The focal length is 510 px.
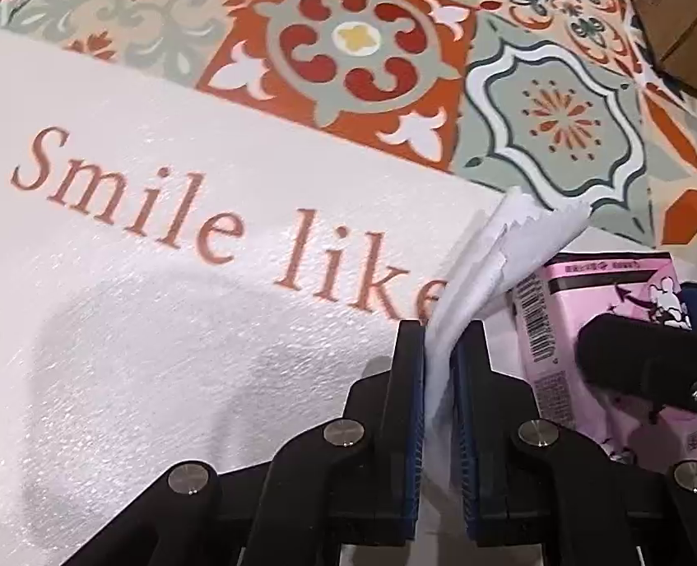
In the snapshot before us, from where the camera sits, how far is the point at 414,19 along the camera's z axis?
18.6 centimetres

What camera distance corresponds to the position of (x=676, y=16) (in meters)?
0.192

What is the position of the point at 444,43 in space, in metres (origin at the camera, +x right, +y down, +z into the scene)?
(0.037, -0.097, 0.186)

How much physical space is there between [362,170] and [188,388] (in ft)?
0.275

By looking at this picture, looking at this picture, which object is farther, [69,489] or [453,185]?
[453,185]

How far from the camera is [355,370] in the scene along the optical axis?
5.27 inches

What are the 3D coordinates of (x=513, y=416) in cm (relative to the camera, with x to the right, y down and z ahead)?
(2.9, 2.5, 8.6)

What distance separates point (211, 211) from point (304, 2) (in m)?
0.099

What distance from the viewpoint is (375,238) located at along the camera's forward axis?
0.149 meters

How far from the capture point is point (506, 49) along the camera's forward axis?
19.4 cm

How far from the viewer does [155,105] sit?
14.9cm

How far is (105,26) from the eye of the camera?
0.508ft

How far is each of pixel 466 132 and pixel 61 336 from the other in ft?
0.482

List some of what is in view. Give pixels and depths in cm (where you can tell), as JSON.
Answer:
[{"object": "counter", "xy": [34, 323], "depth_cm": 11.9}, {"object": "white cloth", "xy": [499, 257]}]

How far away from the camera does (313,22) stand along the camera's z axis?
0.175 meters

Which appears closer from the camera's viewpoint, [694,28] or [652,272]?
[652,272]

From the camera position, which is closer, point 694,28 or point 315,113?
point 315,113

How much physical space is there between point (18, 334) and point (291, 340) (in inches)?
3.05
